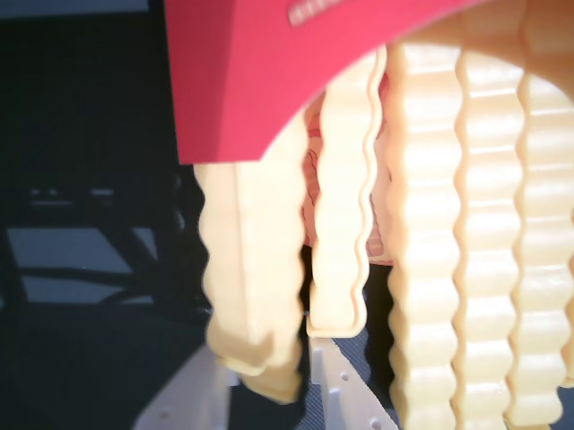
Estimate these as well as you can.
(1) How far do you reckon the point at (81, 394) is from the point at (187, 271) (mm)?
Solution: About 64 millimetres
(2) How far apart, point to point, are the point at (185, 205) and the point at (158, 234) (mm)?
Solution: About 11 millimetres
(3) Could you tell me how far apart the point at (159, 227) and the point at (106, 404) really are (mm)?
Solution: About 65 millimetres
(4) Judge whether the point at (187, 271) lies more than 63 millimetres away from the camera. Write 1 for yes and 0 for no.
Solution: 1
(5) what is distance of the point at (106, 404) to the camera
[mm]
Solution: About 134 millimetres
